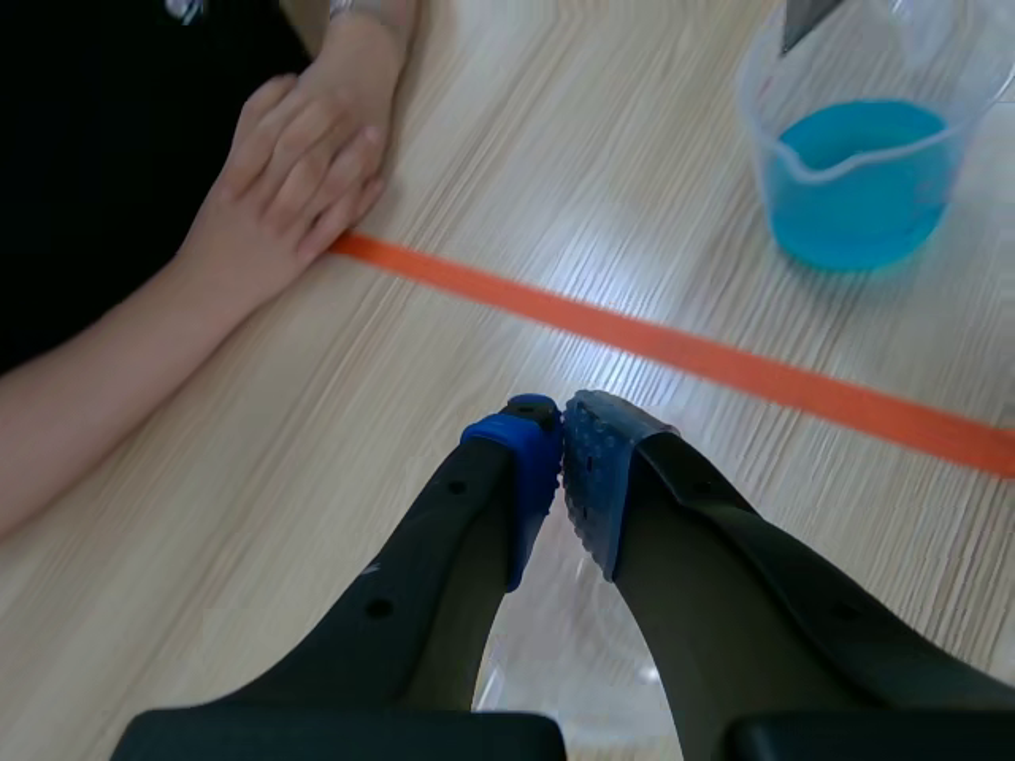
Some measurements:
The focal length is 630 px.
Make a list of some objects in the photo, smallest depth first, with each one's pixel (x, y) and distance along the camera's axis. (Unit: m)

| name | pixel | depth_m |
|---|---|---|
| orange tape strip | [944, 435] | 0.245 |
| blue liquid | [876, 214] | 0.248 |
| clear plastic cup | [861, 133] | 0.288 |

